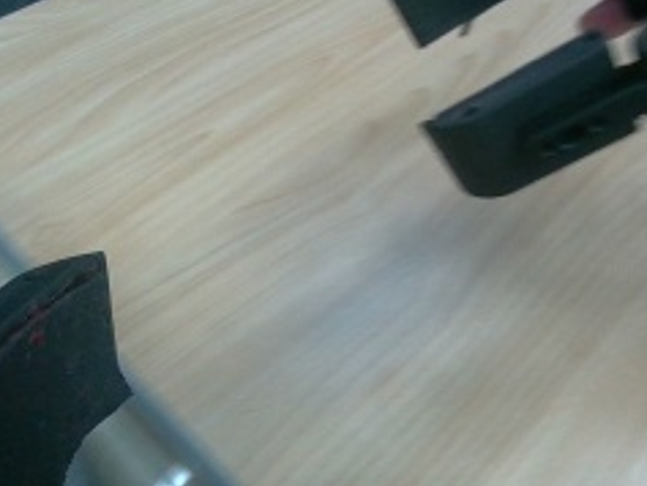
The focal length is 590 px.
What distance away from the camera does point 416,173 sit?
32.1 cm

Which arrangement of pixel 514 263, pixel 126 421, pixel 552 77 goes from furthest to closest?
pixel 514 263 > pixel 126 421 > pixel 552 77

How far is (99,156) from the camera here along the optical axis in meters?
0.33

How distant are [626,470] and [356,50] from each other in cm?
28.5

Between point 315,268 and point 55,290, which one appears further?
point 315,268

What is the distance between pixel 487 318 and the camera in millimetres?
267

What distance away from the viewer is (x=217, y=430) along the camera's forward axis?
0.778 feet

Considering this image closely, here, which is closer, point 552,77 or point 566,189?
point 552,77

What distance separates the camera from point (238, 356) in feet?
0.84

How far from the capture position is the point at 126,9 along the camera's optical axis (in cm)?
41.9

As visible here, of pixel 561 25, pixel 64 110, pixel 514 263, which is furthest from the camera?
pixel 561 25

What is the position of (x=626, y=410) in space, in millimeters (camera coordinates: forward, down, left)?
(240, 70, -126)

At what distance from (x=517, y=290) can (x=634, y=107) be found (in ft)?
0.56

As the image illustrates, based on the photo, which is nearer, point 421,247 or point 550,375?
point 550,375

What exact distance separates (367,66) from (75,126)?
0.18 metres

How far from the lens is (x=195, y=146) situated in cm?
33.6

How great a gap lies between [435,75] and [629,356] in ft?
0.67

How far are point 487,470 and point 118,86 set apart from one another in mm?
301

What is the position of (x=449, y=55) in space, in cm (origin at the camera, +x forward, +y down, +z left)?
(38.3, -12.0, -8.1)

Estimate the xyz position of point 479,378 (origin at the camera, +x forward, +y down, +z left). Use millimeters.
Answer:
(250, 58, -66)

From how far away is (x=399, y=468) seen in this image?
22.7cm

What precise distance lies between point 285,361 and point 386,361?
44 millimetres

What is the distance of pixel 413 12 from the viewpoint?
7.74 inches
